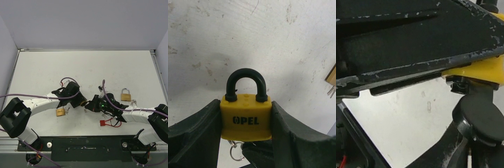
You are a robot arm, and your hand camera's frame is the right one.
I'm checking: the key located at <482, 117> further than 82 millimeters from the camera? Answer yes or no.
Yes

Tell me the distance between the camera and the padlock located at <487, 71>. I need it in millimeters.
About 124 millimeters

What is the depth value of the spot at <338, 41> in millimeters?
About 117 millimeters

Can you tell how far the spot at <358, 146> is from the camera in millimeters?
About 419 millimeters

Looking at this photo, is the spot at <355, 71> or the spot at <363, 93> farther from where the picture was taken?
The spot at <363, 93>

